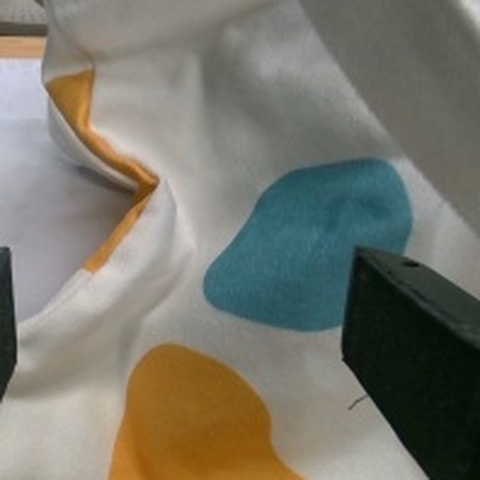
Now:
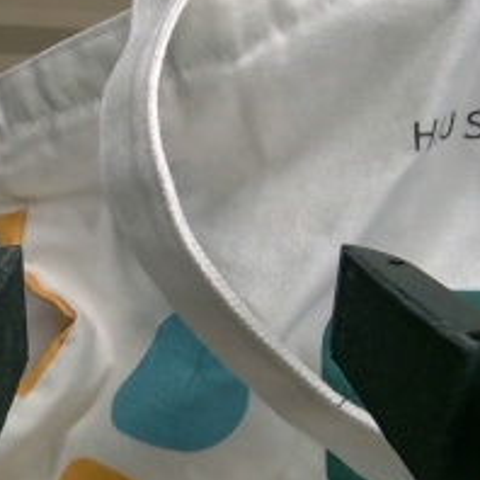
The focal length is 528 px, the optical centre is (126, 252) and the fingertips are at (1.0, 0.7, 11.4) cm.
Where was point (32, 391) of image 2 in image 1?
[105, 266]
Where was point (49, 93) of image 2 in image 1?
out of view
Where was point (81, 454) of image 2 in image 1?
[163, 340]
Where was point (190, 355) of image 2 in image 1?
[314, 216]
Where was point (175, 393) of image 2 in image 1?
[298, 258]
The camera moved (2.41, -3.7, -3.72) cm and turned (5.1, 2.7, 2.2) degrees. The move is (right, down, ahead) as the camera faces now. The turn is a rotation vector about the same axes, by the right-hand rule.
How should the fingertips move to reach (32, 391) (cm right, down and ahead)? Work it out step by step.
In image 1: (105, 266)
Lens distortion: small
Corrected for the turn = (105, 266) rotated by (-5.1, -2.7, -2.2) degrees = (81, 315)
Shift in y = 315 - 391 = -76 px
Pixels from centre = 315 - 252 = 63 px
Depth = (focal length · move down - pixels from centre · move ahead) / shift = (528 · (-3.7) - 63 · (-3.72)) / (-76) = (-1953.6 - (-234.36)) / (-76) = -1719.24 / (-76) = 22.6 cm
Right of the camera = (x - centre x) · depth / focal length = (32 - 126) · 22.6 / 528 = -4.0 cm
Down from the camera = (y - centre y) · depth / focal length = (391 - 252) · 22.6 / 528 = 5.9 cm
From the fingertips = (right, down, depth) - fingertips = (-4.0, 5.9, 22.6) - (1.0, 0.7, 11.4) = (-5.0, 5.2, 11.2) cm
Between the fingers? no
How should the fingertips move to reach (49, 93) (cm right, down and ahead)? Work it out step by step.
In image 1: out of view, so can't triangulate
Depth ≈ 21.8 cm
Right of the camera = (x - centre x) · depth / focal length = (49 - 126) · 21.8 / 528 = -3.2 cm
Down from the camera = (y - centre y) · depth / focal length = (93 - 252) · 21.8 / 528 = -6.6 cm
From the fingertips = (right, down, depth) - fingertips = (-3.2, -6.6, 21.8) - (1.0, 0.7, 11.4) = (-4.2, -7.3, 10.4) cm
Between the fingers? no
